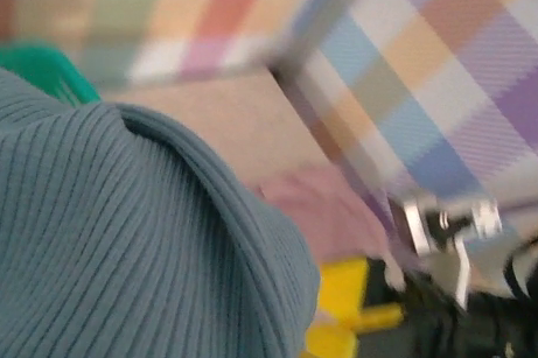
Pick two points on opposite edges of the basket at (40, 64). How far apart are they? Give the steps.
Actual size ≈ 11.9 cm
Edges: (3, 44), (98, 97)
Size in pixels = √((98 − 3)² + (97 − 44)²) = 109 px
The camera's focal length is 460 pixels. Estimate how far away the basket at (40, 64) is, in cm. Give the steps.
Depth = focal length × actual size ÷ size in pixels = 460 × 11.9 ÷ 109 = 50.2 cm
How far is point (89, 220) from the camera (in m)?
0.07
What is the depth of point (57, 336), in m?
0.06
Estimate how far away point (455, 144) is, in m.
0.70
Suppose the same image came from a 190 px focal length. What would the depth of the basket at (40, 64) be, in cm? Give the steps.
Depth = focal length × actual size ÷ size in pixels = 190 × 11.9 ÷ 109 = 20.7 cm
